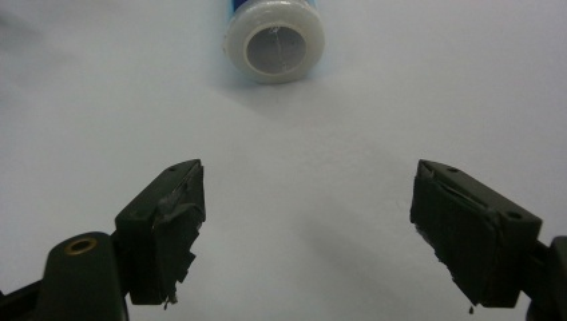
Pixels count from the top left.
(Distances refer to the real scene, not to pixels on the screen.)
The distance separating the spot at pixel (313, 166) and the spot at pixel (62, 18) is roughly 0.255 m.
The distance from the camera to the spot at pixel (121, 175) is 0.178 m.
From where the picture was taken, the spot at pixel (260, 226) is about 0.159 m away.
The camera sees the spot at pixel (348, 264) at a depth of 0.148 m.
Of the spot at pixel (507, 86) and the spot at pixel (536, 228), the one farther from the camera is the spot at pixel (507, 86).
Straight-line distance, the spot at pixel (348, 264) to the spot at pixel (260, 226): 0.050 m.
